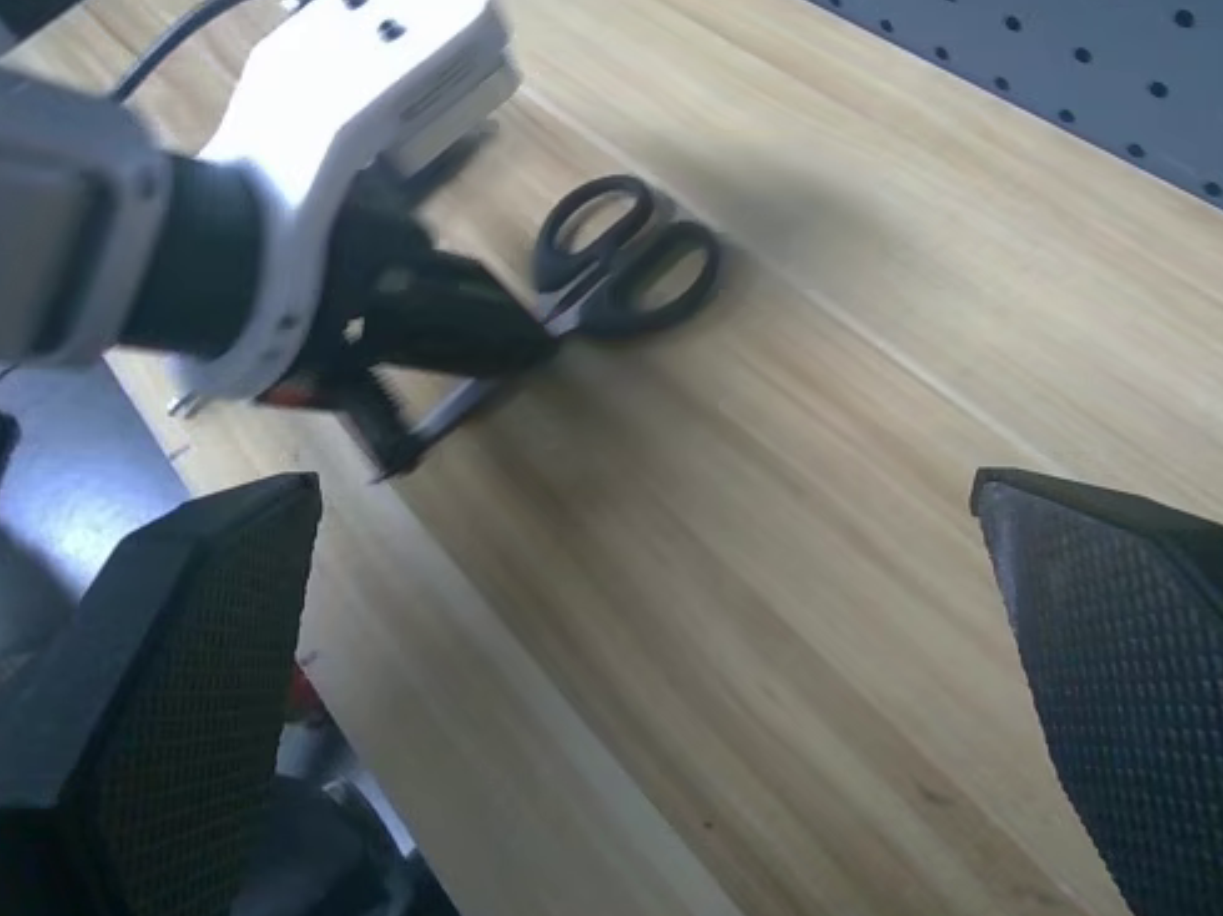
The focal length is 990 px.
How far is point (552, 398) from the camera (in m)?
0.326
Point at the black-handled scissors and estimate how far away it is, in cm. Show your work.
Location: (595, 285)
Opposite edges: (535, 257), (722, 257)
Apparent span = 722 - 535 = 187 px
True span ~ 6.5 cm
Depth = focal length * true span / apparent span = 990 * 6.5 / 187 = 34.4 cm
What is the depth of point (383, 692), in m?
0.291
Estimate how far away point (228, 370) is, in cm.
24.5
